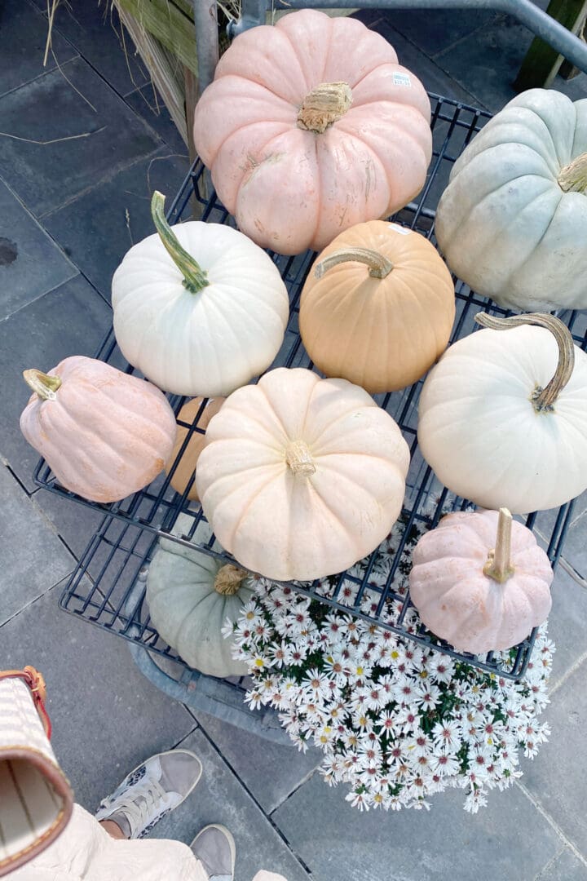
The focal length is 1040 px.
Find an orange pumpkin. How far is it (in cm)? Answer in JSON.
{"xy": [377, 307], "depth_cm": 120.7}
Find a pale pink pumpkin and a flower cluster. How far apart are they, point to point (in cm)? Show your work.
Pale pink pumpkin: at (311, 130), depth ≈ 129.5 cm
Flower cluster: at (388, 697), depth ≈ 126.4 cm
Gap in the image plane ≈ 70.8 cm
Depth gap = 129.5 - 126.4 = 3.1 cm
Total distance = √(gap in the image plane² + depth gap²) = √(70.8² + 3.1²) = 70.9 cm
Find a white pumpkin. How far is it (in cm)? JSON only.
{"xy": [301, 475], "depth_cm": 115.2}
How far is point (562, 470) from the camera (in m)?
1.202
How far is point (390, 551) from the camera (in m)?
1.357
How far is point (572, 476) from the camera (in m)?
1.210
